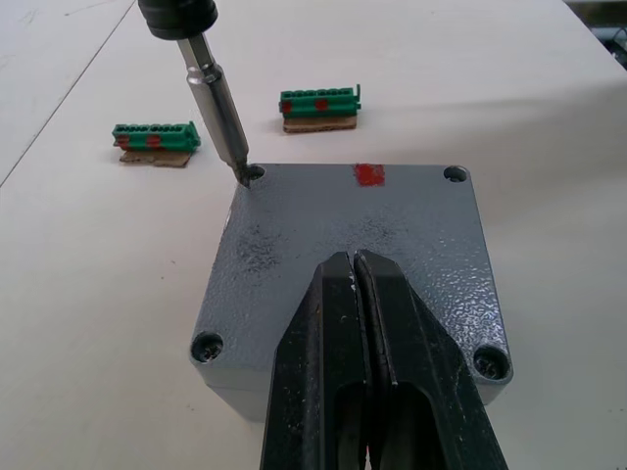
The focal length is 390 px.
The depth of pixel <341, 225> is 0.120 meters.
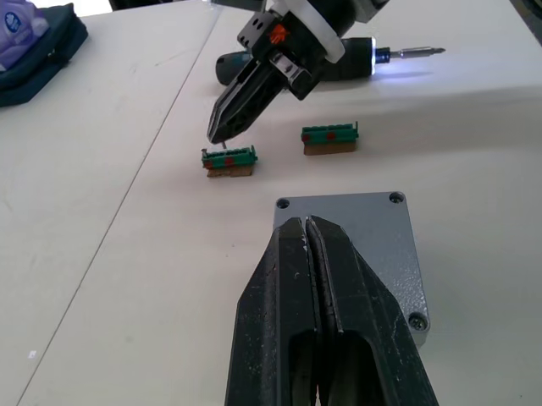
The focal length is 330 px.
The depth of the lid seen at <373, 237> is 0.164 meters.
